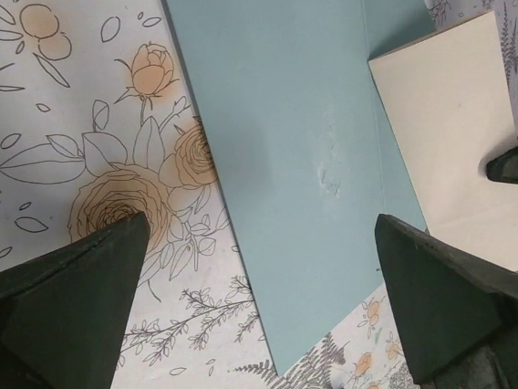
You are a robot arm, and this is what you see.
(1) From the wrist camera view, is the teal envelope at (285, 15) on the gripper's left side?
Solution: No
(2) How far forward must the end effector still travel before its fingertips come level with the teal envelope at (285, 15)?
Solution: 87 millimetres.
